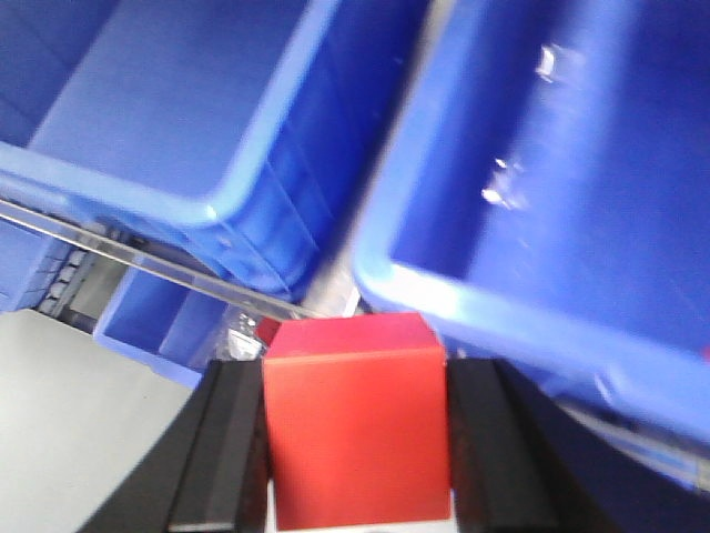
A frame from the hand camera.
Okay, pixel (288, 486) versus the spot seen at (56, 389): which one's closer to the camera? Answer in a sentence.
Looking at pixel (288, 486) and the spot seen at (56, 389), what sits nearer the lens is pixel (288, 486).

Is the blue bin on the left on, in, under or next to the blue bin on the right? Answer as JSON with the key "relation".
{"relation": "next to"}

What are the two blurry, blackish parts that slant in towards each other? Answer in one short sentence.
They are the fingers of the gripper.

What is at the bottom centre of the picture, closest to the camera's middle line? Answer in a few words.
a red block

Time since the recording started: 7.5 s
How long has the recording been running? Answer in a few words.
7.5 seconds

